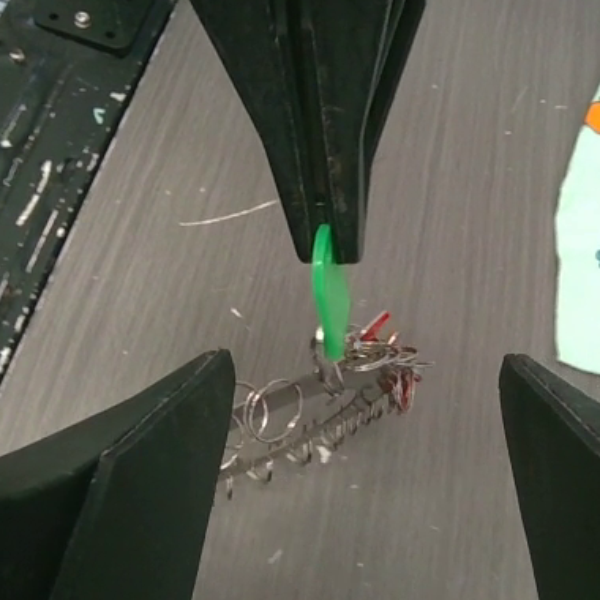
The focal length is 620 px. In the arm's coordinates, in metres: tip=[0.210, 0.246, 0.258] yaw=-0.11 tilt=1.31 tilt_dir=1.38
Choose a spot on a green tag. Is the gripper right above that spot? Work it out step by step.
Green tag: at (330, 292)
Going straight down, the gripper lands at: (247, 488)
Gap right in the image ≈ -0.007 m (measured in the arm's xy plane; from this camera angle, the point appears right of the landing spot)
Gap up in the image ≈ 0.021 m
Image right, in the arm's axes = (cos(yaw), sin(yaw)) = (cos(-0.11), sin(-0.11)) = (0.994, -0.110)
Image up, in the arm's axes = (-sin(yaw), cos(yaw)) = (0.110, 0.994)
Move = gap right · image right + gap up · image up = -0.007 · (0.994, -0.110) + 0.021 · (0.110, 0.994) = (-0.005, 0.022) m
New position = tip + move = (0.210, 0.246) + (-0.005, 0.022) = (0.205, 0.268) m
Length of the move = √((-0.005)² + 0.022²) = 0.023 m
Lined up (within 0.02 m)? 0.023 ≥ 0.02, so no
